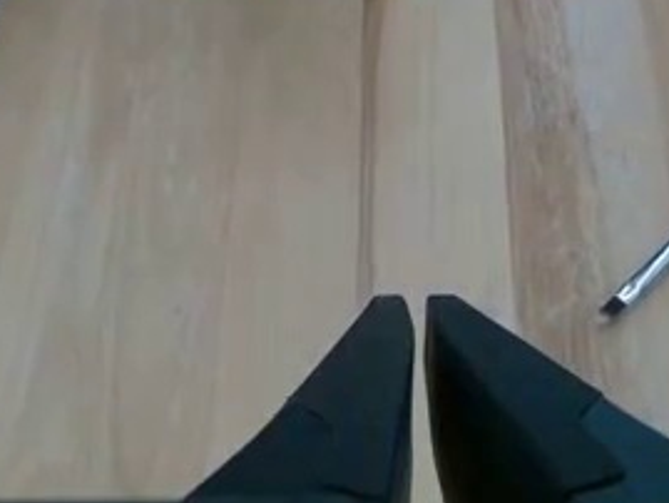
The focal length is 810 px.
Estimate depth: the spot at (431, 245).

approximately 24.4 cm

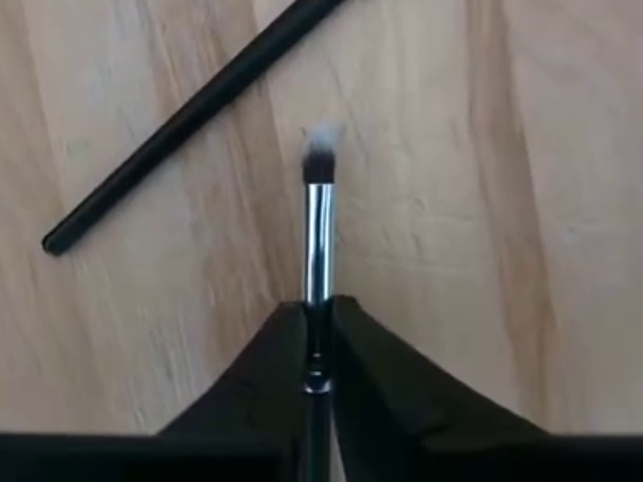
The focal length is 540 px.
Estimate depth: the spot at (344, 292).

approximately 11.2 cm

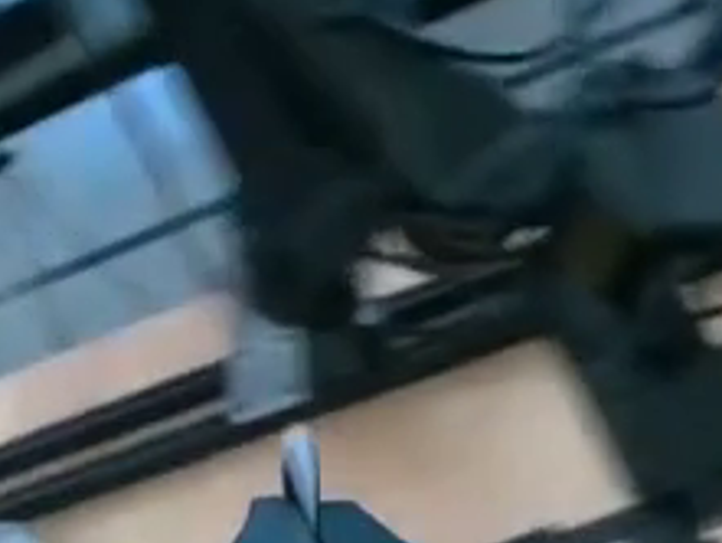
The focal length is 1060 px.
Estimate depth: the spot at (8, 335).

approximately 232.4 cm

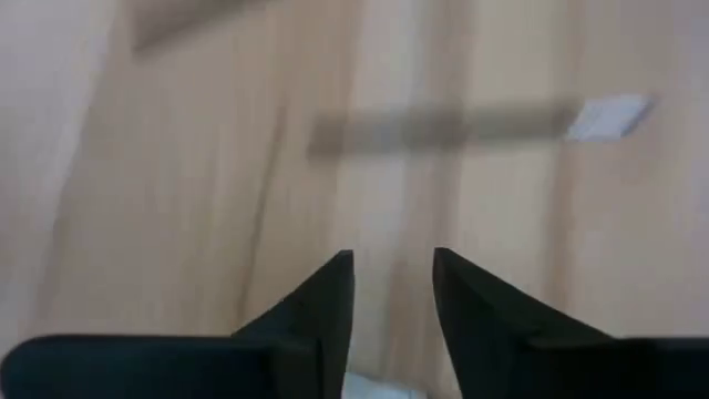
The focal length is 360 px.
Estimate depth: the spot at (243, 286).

approximately 13.0 cm

